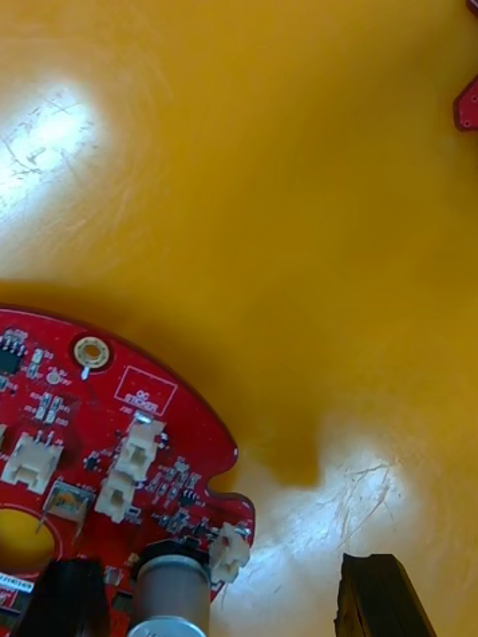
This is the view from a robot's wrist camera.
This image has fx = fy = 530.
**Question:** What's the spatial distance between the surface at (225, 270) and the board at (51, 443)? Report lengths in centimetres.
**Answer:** Around 4.7cm.

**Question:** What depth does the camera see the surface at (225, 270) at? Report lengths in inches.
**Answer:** Around 4.2in.

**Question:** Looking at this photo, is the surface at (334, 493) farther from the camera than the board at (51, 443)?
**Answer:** Yep.

